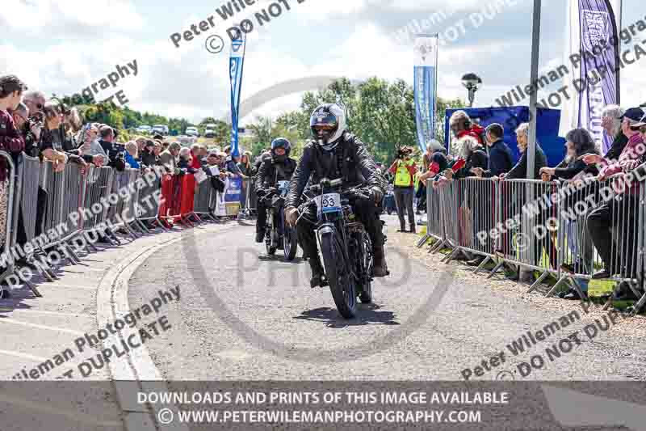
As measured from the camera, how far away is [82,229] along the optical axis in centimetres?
1305

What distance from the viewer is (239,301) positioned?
8977 millimetres

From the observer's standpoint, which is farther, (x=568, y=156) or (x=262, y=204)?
(x=262, y=204)

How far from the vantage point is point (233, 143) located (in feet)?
94.9

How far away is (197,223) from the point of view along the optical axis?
73.5ft

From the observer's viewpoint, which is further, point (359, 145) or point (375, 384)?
point (359, 145)

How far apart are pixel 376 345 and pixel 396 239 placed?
12.1 m

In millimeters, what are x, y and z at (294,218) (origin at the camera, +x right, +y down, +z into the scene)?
(-268, 30, 8422)

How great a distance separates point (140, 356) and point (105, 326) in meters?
1.32

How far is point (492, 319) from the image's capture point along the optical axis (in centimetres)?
802

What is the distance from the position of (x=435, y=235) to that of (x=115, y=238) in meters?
5.40

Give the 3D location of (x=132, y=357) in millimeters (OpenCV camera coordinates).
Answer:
(-1250, 929, 5922)

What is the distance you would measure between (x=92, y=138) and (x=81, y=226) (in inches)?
65.7

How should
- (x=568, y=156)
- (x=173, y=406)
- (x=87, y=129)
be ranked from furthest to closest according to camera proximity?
(x=87, y=129), (x=568, y=156), (x=173, y=406)

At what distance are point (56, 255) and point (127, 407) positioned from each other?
7.33 m

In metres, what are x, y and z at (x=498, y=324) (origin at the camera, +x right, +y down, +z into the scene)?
(1.50, 0.93, 7.68)

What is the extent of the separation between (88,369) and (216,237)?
1254 cm

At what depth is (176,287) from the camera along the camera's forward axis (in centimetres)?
991

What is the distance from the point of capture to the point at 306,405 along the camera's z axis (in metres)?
4.77

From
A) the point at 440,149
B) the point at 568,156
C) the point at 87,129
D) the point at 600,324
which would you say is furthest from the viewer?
the point at 440,149

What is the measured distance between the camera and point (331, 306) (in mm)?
8766

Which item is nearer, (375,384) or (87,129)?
(375,384)

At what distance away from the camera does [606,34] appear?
14203 mm
